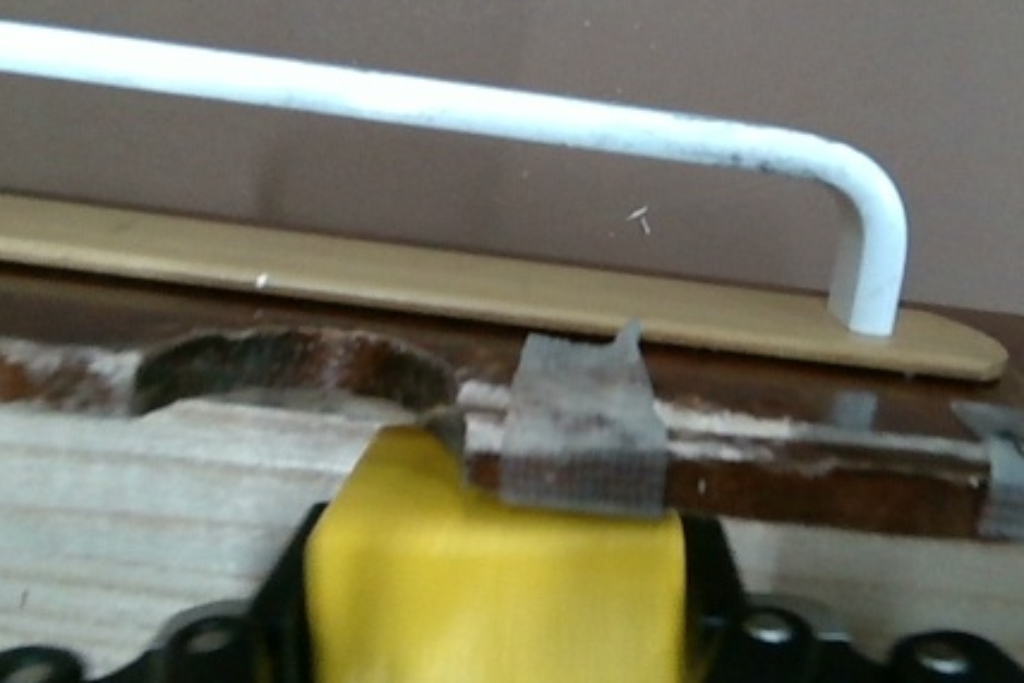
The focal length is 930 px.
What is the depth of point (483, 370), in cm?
11.5
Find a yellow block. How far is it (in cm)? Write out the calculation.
Location: (490, 638)
Edge pixels: (310, 601), (682, 601)
Apparent size = 682 - 310 = 372 px
Physical size: about 4.8 cm
Depth = focal length * physical size / apparent size = 930 * 4.8 / 372 = 12.0 cm
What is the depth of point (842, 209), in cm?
14.3
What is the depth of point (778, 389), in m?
0.122
